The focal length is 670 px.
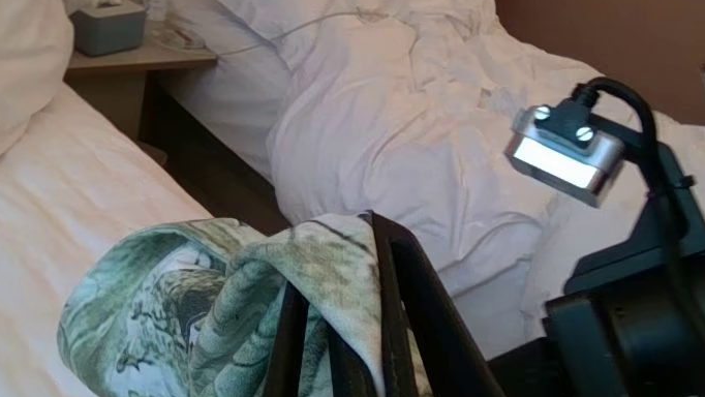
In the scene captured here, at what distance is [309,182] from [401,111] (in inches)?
8.50

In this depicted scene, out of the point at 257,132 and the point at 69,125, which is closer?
the point at 69,125

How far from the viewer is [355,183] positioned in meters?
1.217

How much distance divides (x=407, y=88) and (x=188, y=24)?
25.52 inches

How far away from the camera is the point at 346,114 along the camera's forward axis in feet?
4.196

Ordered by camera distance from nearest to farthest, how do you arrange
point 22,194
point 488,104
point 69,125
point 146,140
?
point 22,194, point 69,125, point 488,104, point 146,140

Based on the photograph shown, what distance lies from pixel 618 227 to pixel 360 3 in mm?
797

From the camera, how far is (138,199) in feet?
2.909

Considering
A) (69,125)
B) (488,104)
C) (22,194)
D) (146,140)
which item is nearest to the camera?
(22,194)

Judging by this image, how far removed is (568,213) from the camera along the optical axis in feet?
3.554

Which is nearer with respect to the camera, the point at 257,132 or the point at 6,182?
the point at 6,182

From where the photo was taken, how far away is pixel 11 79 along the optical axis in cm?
88.5

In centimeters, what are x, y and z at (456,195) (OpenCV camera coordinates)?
(17.1, -0.2, 114.3)

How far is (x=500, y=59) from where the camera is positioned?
150.1 centimetres

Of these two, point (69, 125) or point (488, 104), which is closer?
point (69, 125)

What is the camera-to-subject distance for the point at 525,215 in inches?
43.77

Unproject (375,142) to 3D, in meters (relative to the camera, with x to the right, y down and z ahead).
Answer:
(0.039, -0.099, 1.230)

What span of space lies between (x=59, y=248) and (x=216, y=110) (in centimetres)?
94.9

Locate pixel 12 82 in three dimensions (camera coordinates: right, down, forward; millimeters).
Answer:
(-465, -159, 891)

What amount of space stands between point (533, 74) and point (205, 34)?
0.771 metres

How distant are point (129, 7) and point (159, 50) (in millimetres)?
116

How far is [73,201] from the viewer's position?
33.04 inches

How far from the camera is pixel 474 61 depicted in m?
1.492
